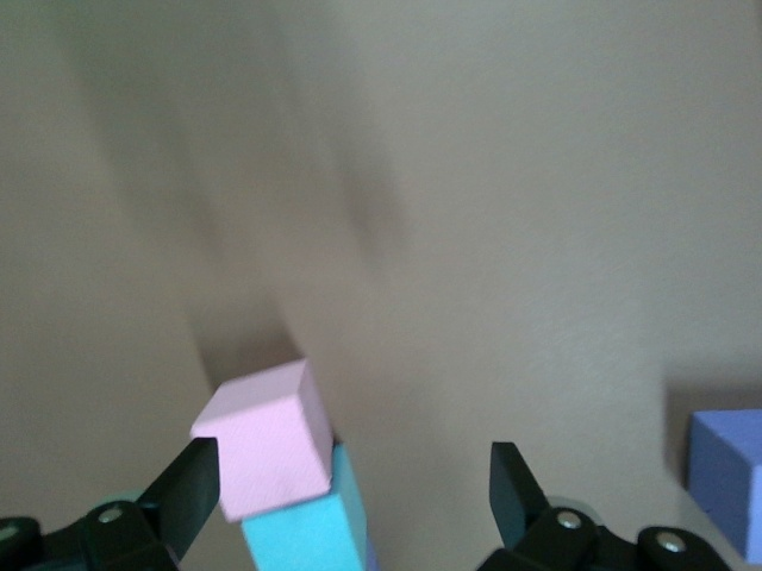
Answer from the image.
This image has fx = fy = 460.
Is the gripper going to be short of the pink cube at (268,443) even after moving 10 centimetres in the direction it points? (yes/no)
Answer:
no
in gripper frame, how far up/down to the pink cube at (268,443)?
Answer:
down: 2.6 centimetres
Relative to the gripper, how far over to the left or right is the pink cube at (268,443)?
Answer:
left: 5.2 centimetres
